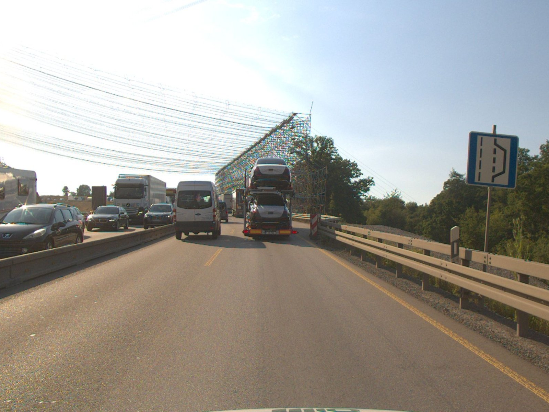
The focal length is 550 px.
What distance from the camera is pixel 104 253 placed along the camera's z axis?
17.0 m

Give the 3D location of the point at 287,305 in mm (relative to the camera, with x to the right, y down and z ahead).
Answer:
(202, 1498, 8786)

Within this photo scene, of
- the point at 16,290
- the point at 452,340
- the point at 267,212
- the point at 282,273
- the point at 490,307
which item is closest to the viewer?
the point at 452,340

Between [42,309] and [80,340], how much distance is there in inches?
94.6

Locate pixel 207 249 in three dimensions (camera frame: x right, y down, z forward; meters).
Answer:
(-2.44, 1.51, 20.18)

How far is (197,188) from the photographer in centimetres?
2503

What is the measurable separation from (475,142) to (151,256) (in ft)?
37.0

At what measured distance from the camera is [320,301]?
9.12m

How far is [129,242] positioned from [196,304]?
12251 millimetres

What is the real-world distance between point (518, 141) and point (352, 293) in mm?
3780

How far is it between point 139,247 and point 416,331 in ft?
52.1

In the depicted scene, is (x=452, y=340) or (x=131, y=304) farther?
(x=131, y=304)

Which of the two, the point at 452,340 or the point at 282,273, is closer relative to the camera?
the point at 452,340

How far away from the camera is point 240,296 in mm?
9736

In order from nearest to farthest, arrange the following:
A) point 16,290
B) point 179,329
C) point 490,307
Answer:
1. point 179,329
2. point 490,307
3. point 16,290

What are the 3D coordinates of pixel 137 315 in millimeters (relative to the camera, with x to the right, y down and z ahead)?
(-1952, 1492, 7952)

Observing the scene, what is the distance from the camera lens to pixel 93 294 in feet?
32.4

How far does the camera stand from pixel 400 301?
30.3 ft

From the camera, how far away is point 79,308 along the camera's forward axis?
28.2 feet

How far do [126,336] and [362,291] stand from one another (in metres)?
4.95

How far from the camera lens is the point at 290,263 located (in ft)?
50.7

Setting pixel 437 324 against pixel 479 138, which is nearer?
pixel 437 324

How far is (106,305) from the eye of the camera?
8.88 meters
